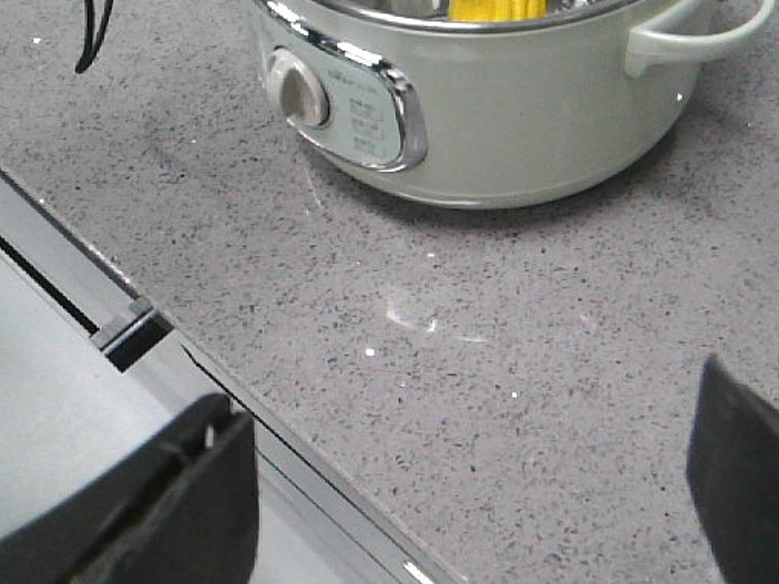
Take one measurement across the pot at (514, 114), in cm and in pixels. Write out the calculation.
Physical size ≈ 21.9 cm
Opposite edges: (264, 80), (759, 30)
Size in pixels = √((759 − 264)² + (80 − 30)²) = 498 px
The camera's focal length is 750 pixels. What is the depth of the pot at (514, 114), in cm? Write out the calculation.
Distance from the camera = focal length × physical size / size in pixels = 750 × 21.9 / 498 = 33.0 cm
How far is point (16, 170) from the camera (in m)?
0.444
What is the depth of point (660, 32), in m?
0.313
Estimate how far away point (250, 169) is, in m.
0.438
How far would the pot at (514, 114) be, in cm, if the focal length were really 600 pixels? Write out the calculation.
Distance from the camera = focal length × physical size / size in pixels = 600 × 21.9 / 498 = 26.4 cm
